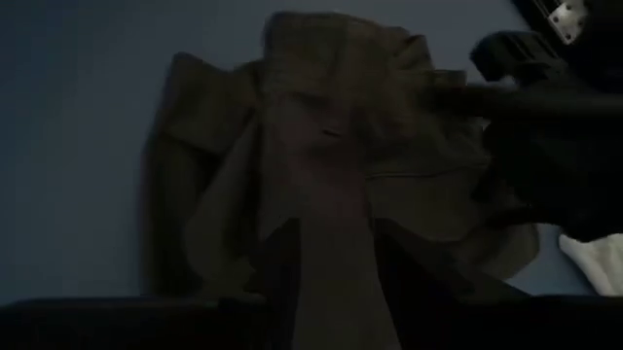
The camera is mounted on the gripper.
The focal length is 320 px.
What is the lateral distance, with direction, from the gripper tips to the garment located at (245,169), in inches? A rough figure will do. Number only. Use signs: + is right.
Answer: -2
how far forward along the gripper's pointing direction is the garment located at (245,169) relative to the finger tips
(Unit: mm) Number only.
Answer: 103
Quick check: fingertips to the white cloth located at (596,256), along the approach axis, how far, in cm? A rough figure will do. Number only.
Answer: 21
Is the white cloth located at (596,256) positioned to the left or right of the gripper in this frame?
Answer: right
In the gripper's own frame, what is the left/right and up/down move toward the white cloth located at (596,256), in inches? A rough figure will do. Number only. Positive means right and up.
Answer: [12, -6]
